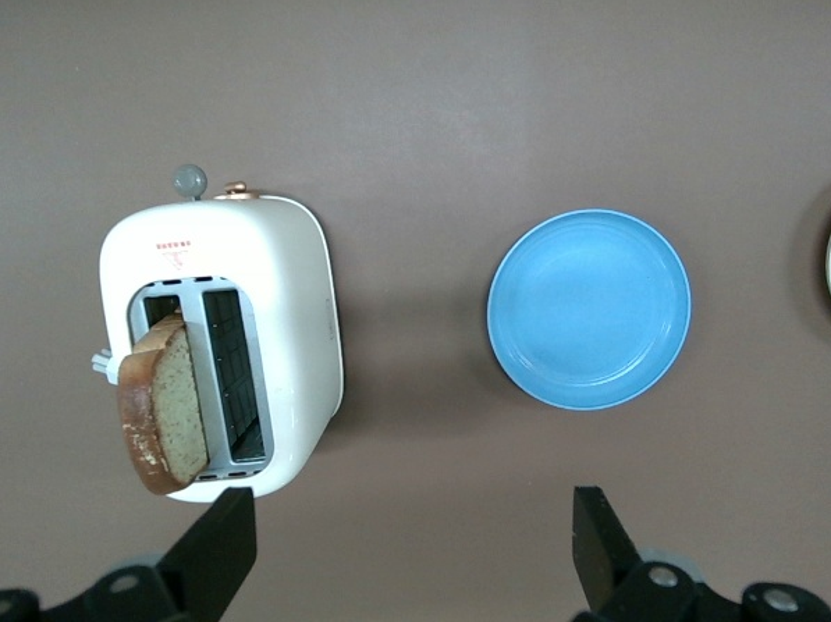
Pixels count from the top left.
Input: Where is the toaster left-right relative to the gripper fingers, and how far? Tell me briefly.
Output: I'd say 104 millimetres to the left.
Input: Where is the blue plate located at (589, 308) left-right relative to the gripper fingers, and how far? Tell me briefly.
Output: I'd say 149 millimetres to the right.
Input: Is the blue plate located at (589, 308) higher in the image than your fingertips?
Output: Yes.
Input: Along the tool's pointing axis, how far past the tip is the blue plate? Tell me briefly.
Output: 378 millimetres forward.
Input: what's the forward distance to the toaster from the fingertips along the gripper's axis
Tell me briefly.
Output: Roughly 231 millimetres ahead of the tips.
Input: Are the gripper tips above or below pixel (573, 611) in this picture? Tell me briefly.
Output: The gripper tips appear above pixel (573, 611) in the picture.
